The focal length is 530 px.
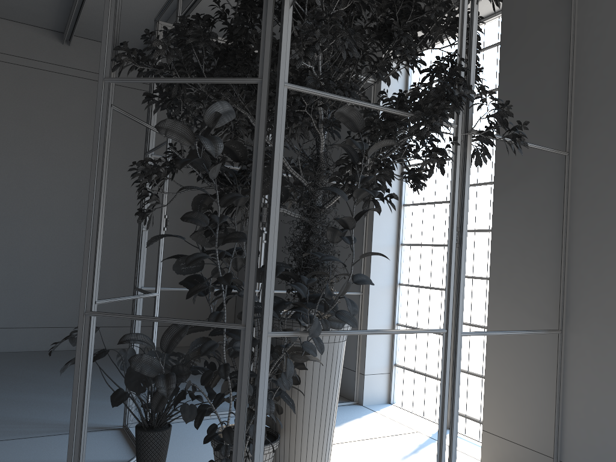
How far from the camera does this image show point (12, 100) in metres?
6.99

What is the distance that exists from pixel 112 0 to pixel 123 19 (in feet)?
15.4

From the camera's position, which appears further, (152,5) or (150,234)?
(150,234)

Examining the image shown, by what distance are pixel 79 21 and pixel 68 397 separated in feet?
15.5

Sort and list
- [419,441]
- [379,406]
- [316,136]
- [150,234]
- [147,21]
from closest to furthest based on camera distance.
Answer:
1. [316,136]
2. [419,441]
3. [379,406]
4. [147,21]
5. [150,234]

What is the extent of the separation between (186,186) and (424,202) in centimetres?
350

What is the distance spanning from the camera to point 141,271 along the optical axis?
4.44 metres

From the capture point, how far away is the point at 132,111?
775cm

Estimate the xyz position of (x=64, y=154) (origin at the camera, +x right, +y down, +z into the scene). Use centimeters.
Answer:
(-333, -104, 729)

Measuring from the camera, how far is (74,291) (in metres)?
7.35

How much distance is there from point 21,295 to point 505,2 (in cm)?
658

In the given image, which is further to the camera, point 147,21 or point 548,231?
point 147,21

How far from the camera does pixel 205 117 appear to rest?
2170 mm

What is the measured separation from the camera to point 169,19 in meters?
6.60

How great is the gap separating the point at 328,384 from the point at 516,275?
1523mm

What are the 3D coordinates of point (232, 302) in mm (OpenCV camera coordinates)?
(-1202, 1145, 8495)

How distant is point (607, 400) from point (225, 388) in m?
2.22

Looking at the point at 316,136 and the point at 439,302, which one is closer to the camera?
the point at 316,136

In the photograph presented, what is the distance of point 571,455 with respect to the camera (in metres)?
3.27

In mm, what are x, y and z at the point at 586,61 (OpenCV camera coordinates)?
(1768, -1074, 3383)

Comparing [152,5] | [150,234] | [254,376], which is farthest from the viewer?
[150,234]

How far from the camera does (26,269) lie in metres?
7.05

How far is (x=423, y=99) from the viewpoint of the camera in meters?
3.00
